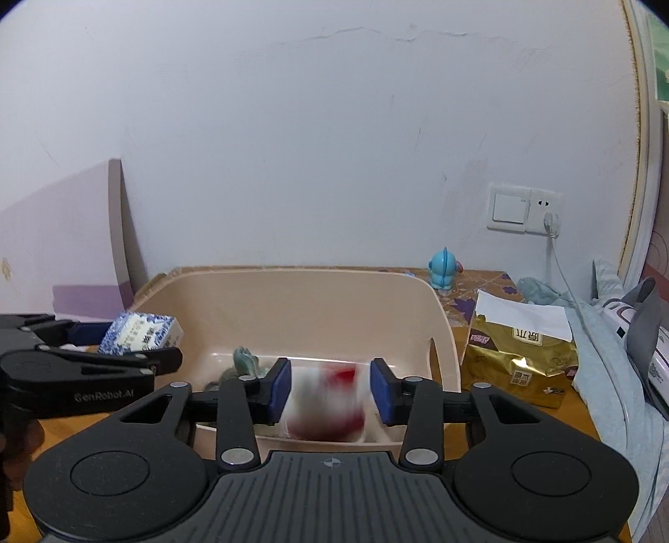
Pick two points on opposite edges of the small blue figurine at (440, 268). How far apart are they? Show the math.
Actual size ≈ 4.9 cm
Endpoints: (429, 262), (454, 276)
Apparent size = √((454 − 429)² + (276 − 262)²) = 29 px
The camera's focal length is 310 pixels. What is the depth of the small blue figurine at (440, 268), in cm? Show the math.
Distance from the camera = focal length × actual size ÷ apparent size = 310 × 4.9 ÷ 29 = 52.4 cm
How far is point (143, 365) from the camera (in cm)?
15.5
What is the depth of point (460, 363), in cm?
31.2
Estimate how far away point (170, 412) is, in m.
0.071
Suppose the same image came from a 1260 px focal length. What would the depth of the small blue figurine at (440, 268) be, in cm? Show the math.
Distance from the camera = focal length × actual size ÷ apparent size = 1260 × 4.9 ÷ 29 = 212.9 cm
